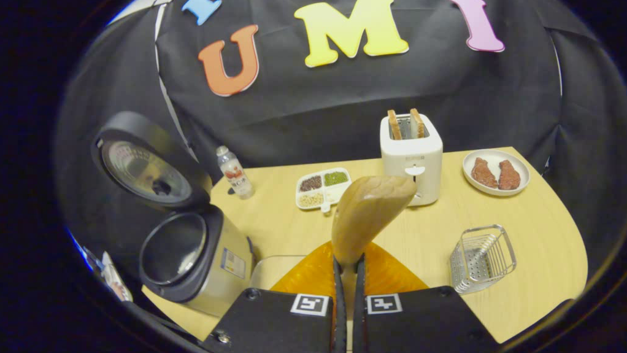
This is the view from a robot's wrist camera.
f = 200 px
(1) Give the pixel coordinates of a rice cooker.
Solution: (x=194, y=258)
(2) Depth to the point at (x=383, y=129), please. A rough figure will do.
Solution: ~42 centimeters.
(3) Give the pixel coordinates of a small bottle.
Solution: (x=234, y=172)
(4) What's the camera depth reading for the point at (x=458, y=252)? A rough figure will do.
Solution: ~22 centimeters.
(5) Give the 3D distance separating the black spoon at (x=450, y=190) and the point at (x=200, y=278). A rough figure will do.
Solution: I can't spot any black spoon.
